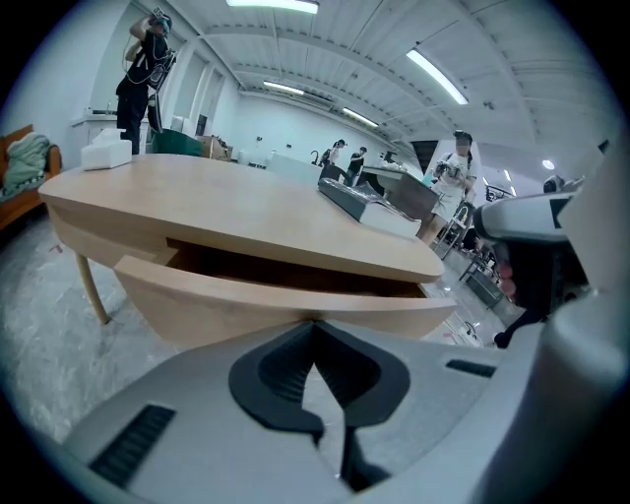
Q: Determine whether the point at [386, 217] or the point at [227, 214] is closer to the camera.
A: The point at [227, 214]
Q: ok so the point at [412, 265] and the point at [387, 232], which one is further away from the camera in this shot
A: The point at [387, 232]
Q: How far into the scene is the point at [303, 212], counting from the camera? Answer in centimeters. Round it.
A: 20 cm
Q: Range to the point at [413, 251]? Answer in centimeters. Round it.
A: 23 cm
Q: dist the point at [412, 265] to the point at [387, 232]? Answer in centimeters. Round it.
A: 11 cm
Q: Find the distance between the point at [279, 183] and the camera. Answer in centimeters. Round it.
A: 33 cm
